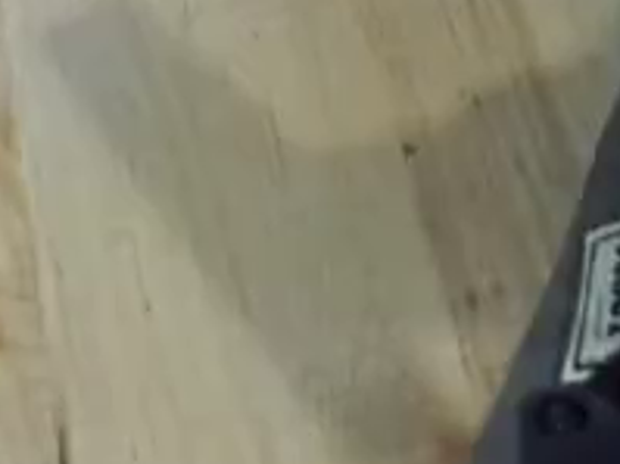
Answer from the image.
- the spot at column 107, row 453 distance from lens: 0.26m.
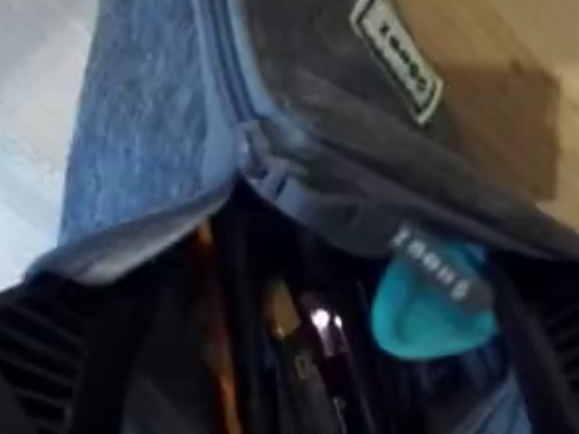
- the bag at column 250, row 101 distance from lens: 0.17m.
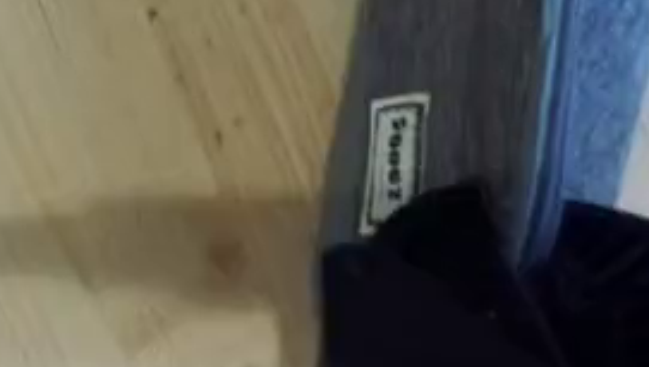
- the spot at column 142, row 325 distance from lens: 0.27m.
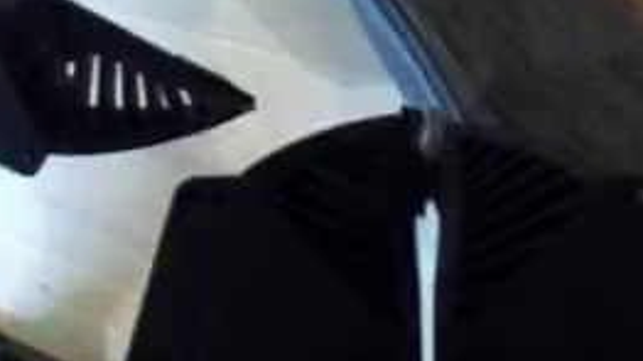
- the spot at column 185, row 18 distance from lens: 0.42m.
